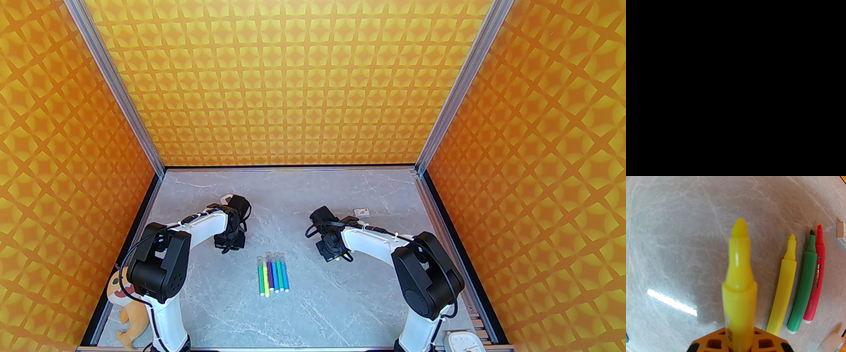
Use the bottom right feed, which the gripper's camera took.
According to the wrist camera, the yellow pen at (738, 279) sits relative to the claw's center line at 5.8 centimeters up.
